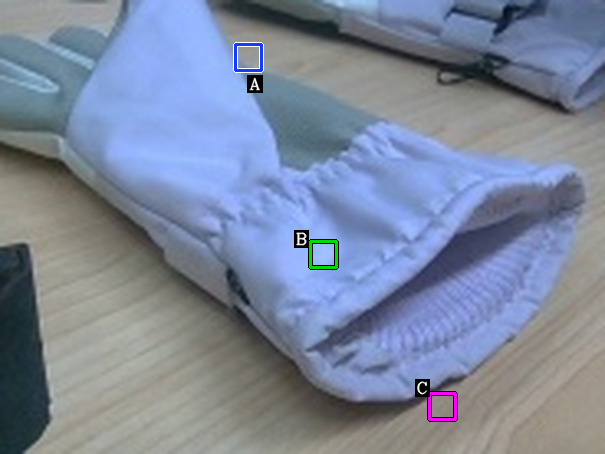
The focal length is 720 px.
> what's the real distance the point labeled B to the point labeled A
Approx. 8.8 inches.
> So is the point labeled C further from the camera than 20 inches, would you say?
No.
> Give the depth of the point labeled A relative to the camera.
Approx. 14.8 inches.
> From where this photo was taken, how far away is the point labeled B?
Approx. 6.9 inches.
